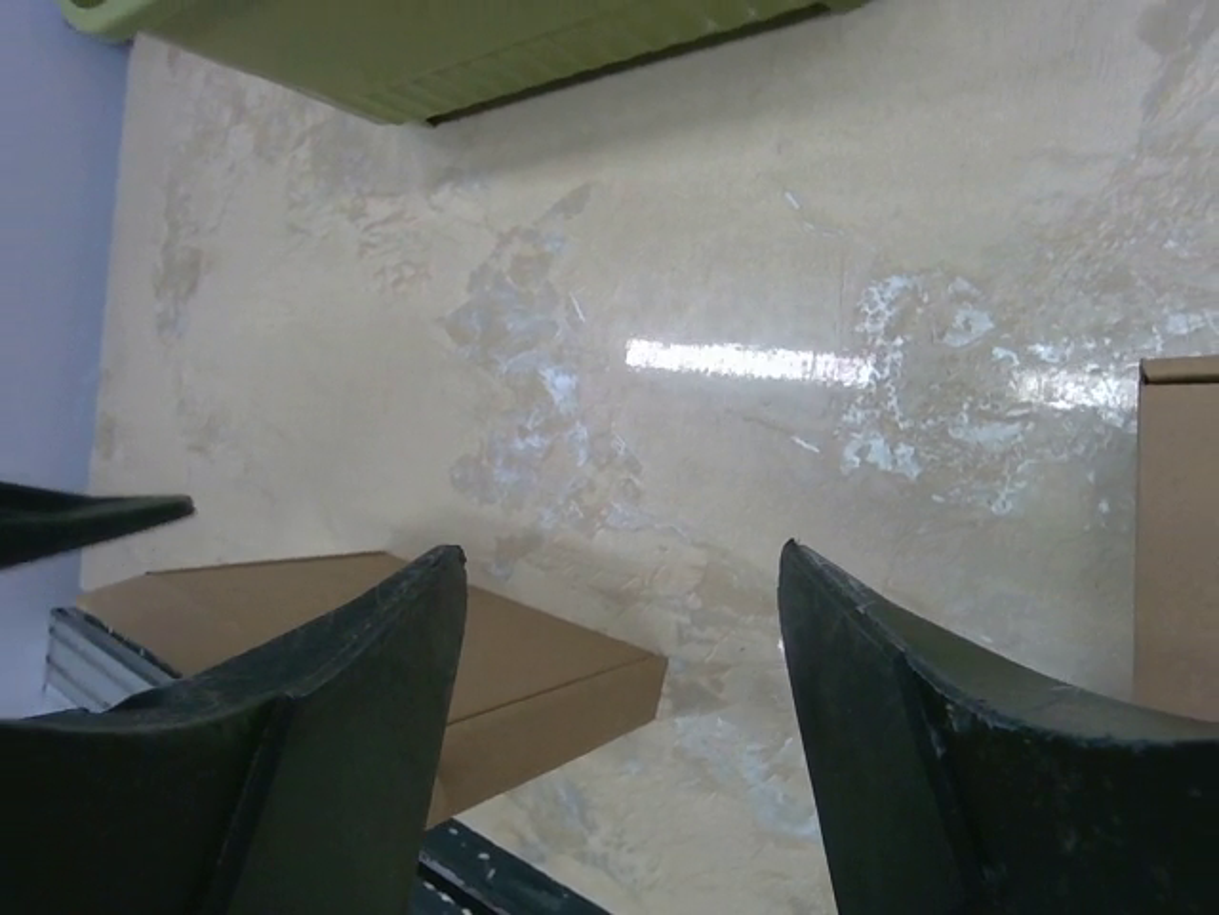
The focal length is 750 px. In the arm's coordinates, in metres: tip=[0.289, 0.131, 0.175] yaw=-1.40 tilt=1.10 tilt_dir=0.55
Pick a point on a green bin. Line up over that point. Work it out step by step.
Green bin: pixel (395, 61)
Going straight down, the gripper lands at: (872, 553)
Gap right in the picture ≈ -0.173 m
Gap up in the picture ≈ 0.215 m
Picture right, in the arm's axes = (cos(yaw), sin(yaw)) = (cos(-1.40), sin(-1.40)) = (0.170, -0.985)
Picture up, in the arm's axes = (-sin(yaw), cos(yaw)) = (0.985, 0.170)
Move = gap right × picture right + gap up × picture up = -0.173 × (0.170, -0.985) + 0.215 × (0.985, 0.170) = (0.182, 0.207) m
New position = tip + move = (0.289, 0.131) + (0.182, 0.207) = (0.471, 0.338) m
Length of the move = √(0.182² + 0.207²) = 0.276 m
Lined up to begin with (within 0.02 m)? 0.276 ≥ 0.02, so no
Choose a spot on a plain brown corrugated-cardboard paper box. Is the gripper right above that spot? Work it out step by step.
Plain brown corrugated-cardboard paper box: pixel (547, 687)
Going straight down, the gripper lands at: (872, 553)
Gap right in the picture ≈ -0.094 m
Gap up in the picture ≈ -0.048 m
Picture right, in the arm's axes = (cos(yaw), sin(yaw)) = (cos(-1.40), sin(-1.40)) = (0.170, -0.985)
Picture up, in the arm's axes = (-sin(yaw), cos(yaw)) = (0.985, 0.170)
Move = gap right × picture right + gap up × picture up = -0.094 × (0.170, -0.985) + (-0.048) × (0.985, 0.170) = (-0.063, 0.084) m
New position = tip + move = (0.289, 0.131) + (-0.063, 0.084) = (0.226, 0.215) m
Length of the move = √((-0.063)² + 0.084²) = 0.105 m
Lined up (within 0.02 m)? 0.105 ≥ 0.02, so no
